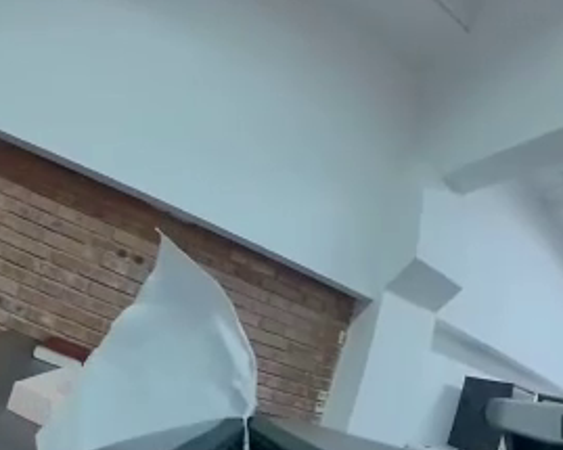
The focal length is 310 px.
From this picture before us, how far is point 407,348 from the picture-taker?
1476 mm

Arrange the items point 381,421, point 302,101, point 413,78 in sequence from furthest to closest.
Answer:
point 413,78 > point 302,101 > point 381,421

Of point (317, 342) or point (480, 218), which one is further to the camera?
point (480, 218)

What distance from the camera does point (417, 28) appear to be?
1948 millimetres

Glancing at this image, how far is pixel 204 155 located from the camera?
1.28m

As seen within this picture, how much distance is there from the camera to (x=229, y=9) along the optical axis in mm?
1540

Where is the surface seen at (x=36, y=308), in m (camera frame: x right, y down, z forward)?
(-0.919, 0.292, 0.952)

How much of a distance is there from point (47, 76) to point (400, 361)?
2.05 m

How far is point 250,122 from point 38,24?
3.498 feet

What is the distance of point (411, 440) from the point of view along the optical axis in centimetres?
157.7

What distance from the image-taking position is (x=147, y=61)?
1261 millimetres

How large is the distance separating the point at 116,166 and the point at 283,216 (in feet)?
2.35

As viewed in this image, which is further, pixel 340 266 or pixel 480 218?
pixel 480 218

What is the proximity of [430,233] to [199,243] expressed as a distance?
3.577 feet

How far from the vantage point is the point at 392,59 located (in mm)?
2089

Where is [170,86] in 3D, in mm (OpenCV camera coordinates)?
(-464, -608, 1281)

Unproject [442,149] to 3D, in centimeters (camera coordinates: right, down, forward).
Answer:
(91.0, -44.1, 172.0)

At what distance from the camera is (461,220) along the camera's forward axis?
1.66 metres

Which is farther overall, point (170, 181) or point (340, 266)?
point (340, 266)

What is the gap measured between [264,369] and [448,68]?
2.16 meters

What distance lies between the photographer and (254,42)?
61.20 inches

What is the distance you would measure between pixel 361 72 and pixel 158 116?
4.205ft

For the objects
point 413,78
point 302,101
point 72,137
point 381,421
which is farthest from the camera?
point 413,78
